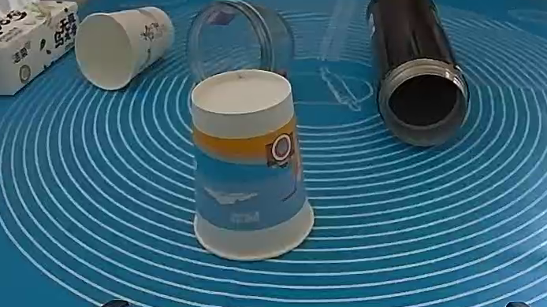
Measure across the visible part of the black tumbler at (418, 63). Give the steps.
Actual size ~ 5.7 cm
Opposite edges: (376, 68), (455, 60)
Size in pixels = sqrt((455 - 376)**2 + (68 - 60)**2) = 79 px
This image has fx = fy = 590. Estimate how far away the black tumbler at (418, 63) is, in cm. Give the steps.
Depth = focal length * actual size / size in pixels = 590 * 5.7 / 79 = 42.6 cm
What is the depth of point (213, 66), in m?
0.473
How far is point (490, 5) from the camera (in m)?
0.706
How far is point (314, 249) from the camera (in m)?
0.324
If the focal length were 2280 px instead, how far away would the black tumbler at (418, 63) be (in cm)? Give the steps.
Depth = focal length * actual size / size in pixels = 2280 * 5.7 / 79 = 164.5 cm
